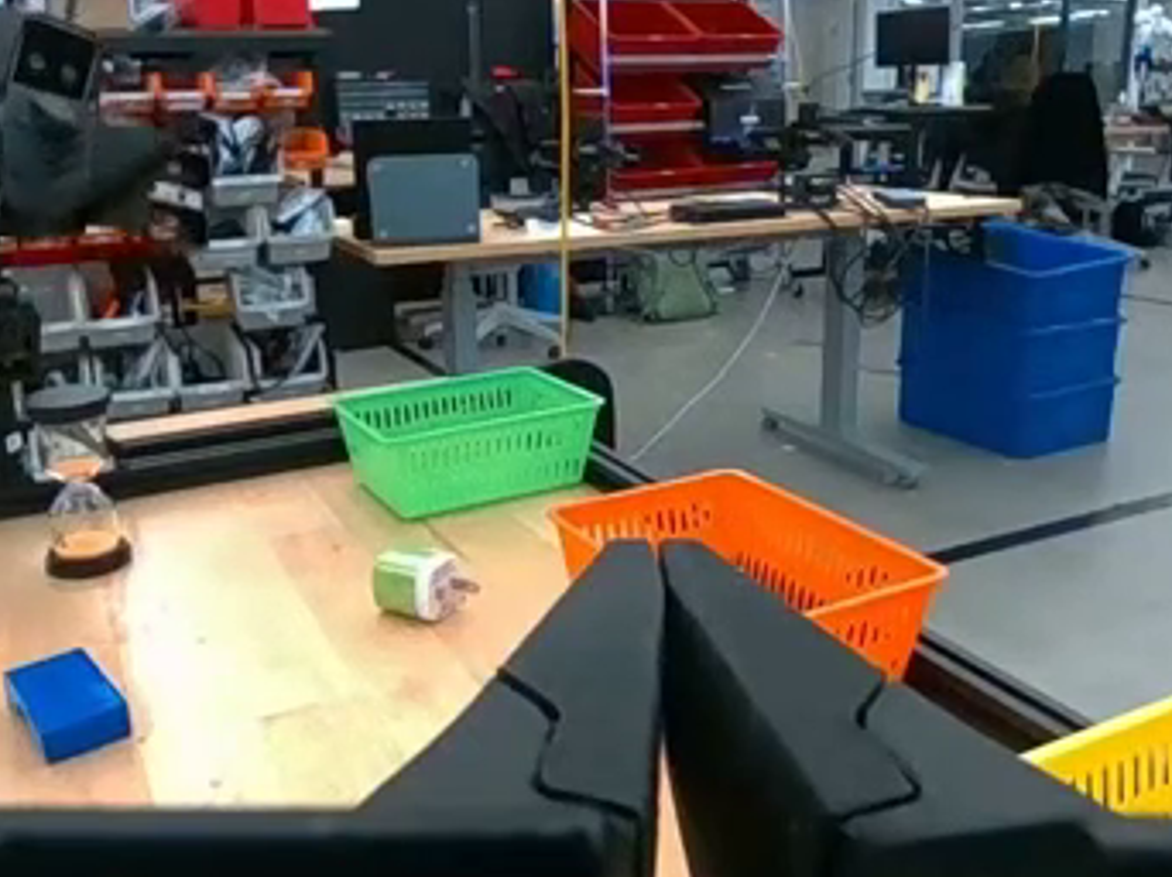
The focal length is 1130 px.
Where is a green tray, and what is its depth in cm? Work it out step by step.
Position in the image: (464, 440)
Edges: (353, 462), (595, 414)
Size in the image = √((595 - 353)² + (462 - 414)²) = 247 px
Actual size ≈ 15.4 cm
Depth = focal length × actual size / size in the image = 1130 × 15.4 / 247 = 70.5 cm
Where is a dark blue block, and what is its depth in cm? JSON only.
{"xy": [63, 693], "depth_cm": 45.9}
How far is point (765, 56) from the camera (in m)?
3.156
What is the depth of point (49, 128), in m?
0.524
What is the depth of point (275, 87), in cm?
226.8
